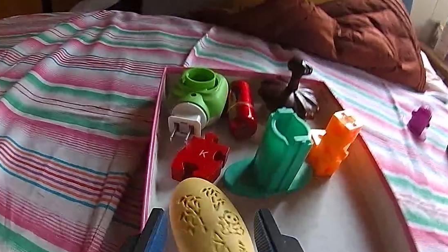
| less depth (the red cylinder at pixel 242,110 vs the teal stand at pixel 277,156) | teal stand |
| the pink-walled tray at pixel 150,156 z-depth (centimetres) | 16 |
